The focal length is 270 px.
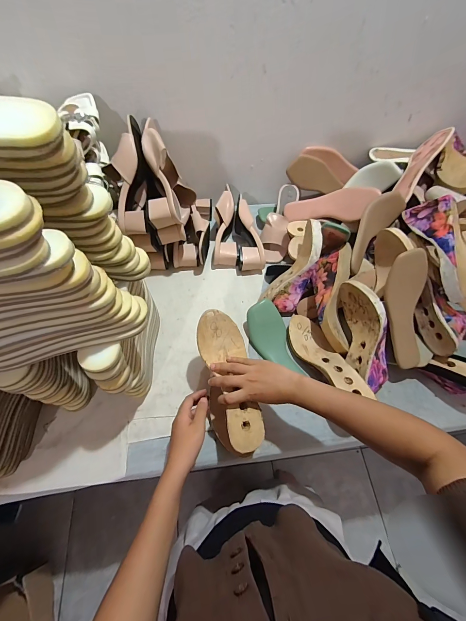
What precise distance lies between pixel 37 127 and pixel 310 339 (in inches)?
22.00

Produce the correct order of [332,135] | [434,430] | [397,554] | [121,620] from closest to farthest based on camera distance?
[121,620], [434,430], [332,135], [397,554]

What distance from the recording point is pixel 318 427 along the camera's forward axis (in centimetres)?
53.0

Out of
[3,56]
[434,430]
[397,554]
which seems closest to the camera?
[434,430]

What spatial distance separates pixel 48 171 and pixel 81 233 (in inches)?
3.39

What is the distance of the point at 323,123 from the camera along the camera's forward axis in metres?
0.668

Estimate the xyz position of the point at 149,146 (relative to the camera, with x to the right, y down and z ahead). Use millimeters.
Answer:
(-173, -339, 562)

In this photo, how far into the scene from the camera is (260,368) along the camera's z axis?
0.454m

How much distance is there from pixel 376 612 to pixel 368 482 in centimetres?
110.8

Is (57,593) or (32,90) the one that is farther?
(57,593)

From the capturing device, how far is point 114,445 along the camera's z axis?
50.3 centimetres

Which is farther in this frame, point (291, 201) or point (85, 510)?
point (85, 510)

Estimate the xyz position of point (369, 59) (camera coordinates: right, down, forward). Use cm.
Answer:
(28.3, -52.2, 56.5)

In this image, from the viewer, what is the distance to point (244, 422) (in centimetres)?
44.8

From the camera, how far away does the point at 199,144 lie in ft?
2.204

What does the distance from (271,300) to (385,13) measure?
1.896 ft

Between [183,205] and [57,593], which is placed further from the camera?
[57,593]

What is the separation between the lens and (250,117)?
0.633 metres

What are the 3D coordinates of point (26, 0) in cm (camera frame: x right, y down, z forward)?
(-34.9, -52.6, 46.1)

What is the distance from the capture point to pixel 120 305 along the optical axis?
340 mm

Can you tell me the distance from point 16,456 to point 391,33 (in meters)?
1.042

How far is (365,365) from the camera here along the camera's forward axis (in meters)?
0.532

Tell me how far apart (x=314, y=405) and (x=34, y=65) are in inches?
31.34
